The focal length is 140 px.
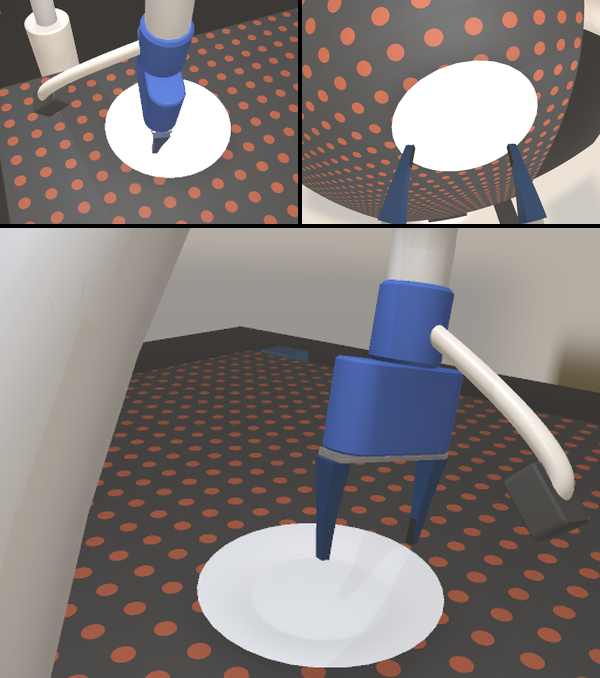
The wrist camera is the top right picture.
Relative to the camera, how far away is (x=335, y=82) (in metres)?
0.120

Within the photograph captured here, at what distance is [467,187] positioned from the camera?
0.350 metres

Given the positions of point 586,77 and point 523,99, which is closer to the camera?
point 523,99

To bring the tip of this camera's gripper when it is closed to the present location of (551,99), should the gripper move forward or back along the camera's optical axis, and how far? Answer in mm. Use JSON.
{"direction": "forward", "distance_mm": 57}

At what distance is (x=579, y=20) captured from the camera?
0.103 meters

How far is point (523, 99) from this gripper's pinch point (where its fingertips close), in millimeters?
98

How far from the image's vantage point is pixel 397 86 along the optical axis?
13.9 centimetres

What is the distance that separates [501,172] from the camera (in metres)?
0.328

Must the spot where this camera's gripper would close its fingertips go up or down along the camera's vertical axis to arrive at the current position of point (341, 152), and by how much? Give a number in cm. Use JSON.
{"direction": "down", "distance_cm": 3.6}

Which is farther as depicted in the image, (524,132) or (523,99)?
(524,132)

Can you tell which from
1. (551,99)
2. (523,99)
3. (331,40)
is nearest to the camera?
(331,40)

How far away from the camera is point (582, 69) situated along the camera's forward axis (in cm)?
121.4

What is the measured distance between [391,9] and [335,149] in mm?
227

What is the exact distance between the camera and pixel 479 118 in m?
0.180

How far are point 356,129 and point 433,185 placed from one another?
0.747ft

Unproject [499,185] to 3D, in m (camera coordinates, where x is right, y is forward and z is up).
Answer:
(0.152, 0.406, -0.242)

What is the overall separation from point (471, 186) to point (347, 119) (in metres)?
0.336

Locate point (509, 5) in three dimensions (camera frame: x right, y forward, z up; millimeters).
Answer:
(52, 99, 98)

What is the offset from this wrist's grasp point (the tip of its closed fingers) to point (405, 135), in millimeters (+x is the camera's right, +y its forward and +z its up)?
(-65, 37, 5)

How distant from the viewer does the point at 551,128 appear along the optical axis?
0.240 metres

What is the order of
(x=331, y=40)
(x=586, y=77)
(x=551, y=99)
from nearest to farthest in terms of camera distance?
(x=331, y=40), (x=551, y=99), (x=586, y=77)

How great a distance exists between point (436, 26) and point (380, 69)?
0.066 metres

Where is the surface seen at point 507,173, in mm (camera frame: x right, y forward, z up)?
(151, 344, -169)

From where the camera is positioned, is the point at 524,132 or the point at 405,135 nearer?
the point at 405,135

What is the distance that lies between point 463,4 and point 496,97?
0.353 feet

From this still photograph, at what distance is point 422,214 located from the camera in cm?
54.9

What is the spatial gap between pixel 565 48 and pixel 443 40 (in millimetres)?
155
